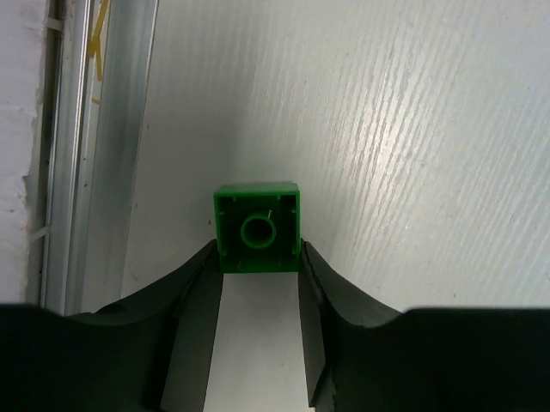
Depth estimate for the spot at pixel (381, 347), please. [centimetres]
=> 4.4 cm
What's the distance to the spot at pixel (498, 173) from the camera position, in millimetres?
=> 141 mm
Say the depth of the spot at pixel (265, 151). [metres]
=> 0.141 m
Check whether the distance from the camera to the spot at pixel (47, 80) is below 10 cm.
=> no
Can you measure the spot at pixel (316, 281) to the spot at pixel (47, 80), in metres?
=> 0.135 m
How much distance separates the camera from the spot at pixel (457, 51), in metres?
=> 0.129 m
